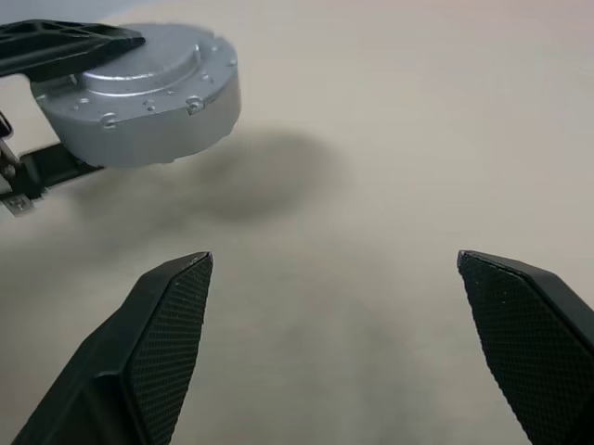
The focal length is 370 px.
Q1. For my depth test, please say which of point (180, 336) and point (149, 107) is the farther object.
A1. point (149, 107)

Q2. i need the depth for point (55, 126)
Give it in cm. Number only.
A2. 14.1

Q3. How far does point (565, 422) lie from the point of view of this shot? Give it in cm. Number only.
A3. 6.3

